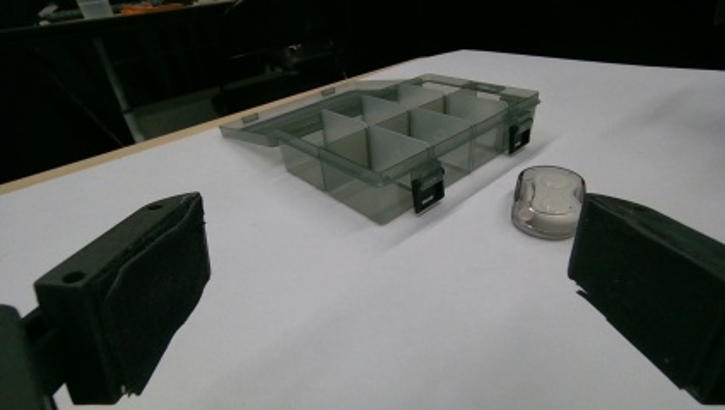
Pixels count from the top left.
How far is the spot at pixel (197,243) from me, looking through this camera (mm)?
81 millimetres
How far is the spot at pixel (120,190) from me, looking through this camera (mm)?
325 millimetres
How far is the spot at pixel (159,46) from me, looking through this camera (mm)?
1533 millimetres
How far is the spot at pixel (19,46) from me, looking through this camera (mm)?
1246 millimetres
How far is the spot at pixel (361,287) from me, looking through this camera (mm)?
201 millimetres
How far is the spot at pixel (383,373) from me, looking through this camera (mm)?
158 millimetres
